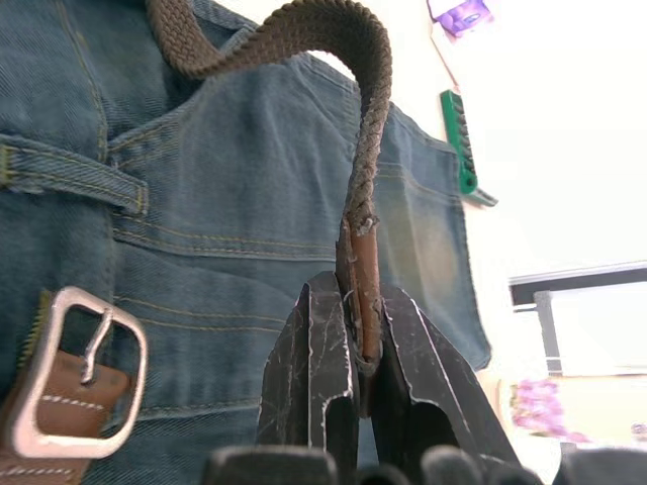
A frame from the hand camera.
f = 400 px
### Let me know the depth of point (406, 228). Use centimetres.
36.6

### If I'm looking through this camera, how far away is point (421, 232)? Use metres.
0.394

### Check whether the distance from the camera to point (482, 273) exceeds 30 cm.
Yes

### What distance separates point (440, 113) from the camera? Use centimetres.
53.4

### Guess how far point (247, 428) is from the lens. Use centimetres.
17.1

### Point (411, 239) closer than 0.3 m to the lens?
No

